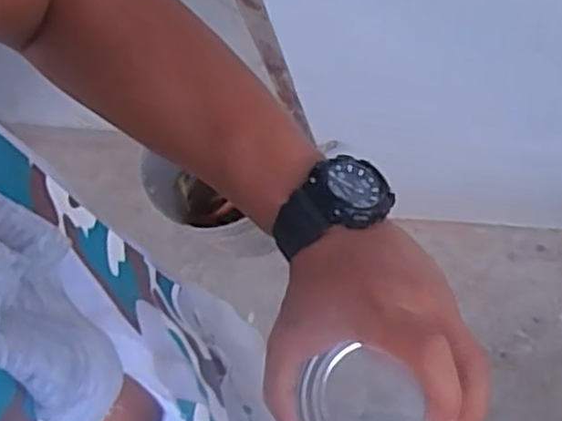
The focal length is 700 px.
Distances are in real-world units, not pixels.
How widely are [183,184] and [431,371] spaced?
1.179m

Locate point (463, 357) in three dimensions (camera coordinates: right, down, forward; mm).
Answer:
(90, 72, 331)

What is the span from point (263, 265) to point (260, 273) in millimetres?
19

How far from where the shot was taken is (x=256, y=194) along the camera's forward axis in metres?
0.417

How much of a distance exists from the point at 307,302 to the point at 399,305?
54 millimetres

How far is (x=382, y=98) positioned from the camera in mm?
1025

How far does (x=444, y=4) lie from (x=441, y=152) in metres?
0.387

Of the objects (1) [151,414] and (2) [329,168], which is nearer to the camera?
(1) [151,414]

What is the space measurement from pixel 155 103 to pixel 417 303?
0.198m

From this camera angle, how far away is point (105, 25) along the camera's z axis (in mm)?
414

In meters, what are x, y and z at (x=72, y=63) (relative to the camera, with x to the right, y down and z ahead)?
(-0.117, -0.085, 0.440)

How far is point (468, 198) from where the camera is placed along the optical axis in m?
1.293

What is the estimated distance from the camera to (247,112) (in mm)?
411

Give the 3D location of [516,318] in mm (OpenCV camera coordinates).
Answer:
(490, 225, 1385)

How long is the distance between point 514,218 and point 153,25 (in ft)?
3.651

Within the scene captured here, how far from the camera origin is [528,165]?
1120mm

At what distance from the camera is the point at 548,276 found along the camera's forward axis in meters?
1.394

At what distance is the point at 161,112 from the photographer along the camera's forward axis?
1.412 feet

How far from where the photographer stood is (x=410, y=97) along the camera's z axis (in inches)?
39.69
